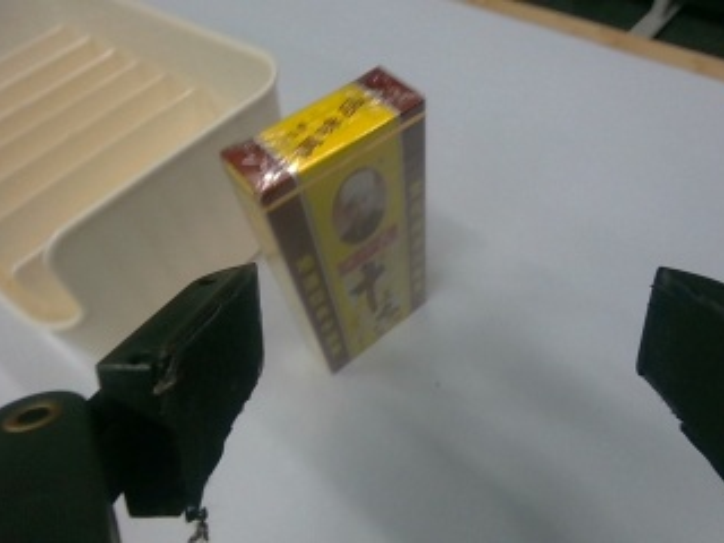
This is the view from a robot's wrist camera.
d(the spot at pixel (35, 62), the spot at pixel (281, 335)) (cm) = 22.7
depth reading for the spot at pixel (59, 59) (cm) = 29.6
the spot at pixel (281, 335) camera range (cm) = 24.6
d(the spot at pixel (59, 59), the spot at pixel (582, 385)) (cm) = 33.3
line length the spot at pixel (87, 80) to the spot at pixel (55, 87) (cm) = 1.7
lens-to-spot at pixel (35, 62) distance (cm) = 30.6
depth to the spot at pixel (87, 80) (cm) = 28.8
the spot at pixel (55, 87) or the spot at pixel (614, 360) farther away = spot at pixel (55, 87)
